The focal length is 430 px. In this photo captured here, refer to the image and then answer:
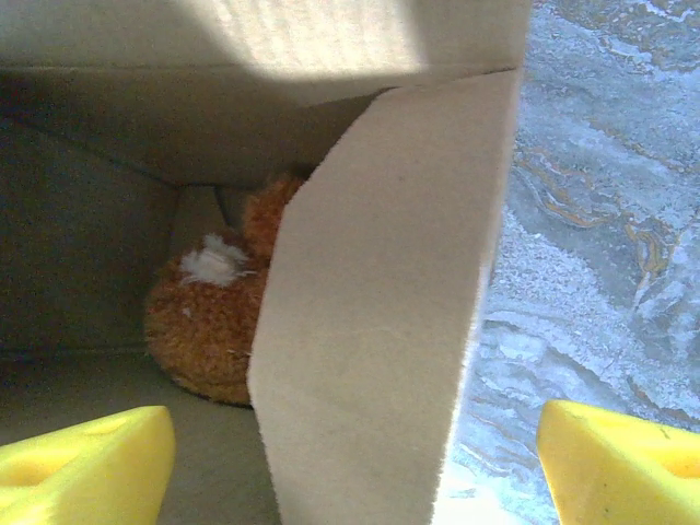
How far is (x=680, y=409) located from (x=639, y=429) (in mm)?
191

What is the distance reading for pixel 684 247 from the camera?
0.732 ft

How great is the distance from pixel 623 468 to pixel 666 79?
251 millimetres

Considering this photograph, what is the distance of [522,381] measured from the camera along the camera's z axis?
241 mm

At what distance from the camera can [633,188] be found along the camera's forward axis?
23.3 centimetres

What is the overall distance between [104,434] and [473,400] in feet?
0.701

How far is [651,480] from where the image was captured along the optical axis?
0.061 m

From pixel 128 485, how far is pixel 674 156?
0.281 m

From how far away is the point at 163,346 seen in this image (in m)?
0.190

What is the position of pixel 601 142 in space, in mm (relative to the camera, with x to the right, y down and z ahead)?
(142, -68, 240)

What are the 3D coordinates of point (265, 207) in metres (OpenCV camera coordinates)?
(-0.039, -0.025, 0.194)

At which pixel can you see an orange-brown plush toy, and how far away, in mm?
(208, 328), 186 mm

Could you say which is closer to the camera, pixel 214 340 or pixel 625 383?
pixel 214 340

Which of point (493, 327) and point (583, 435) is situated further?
point (493, 327)

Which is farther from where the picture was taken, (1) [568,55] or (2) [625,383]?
(1) [568,55]

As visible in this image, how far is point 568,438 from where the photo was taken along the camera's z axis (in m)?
0.081

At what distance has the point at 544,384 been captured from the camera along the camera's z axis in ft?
0.779

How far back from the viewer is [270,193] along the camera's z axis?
19.6cm
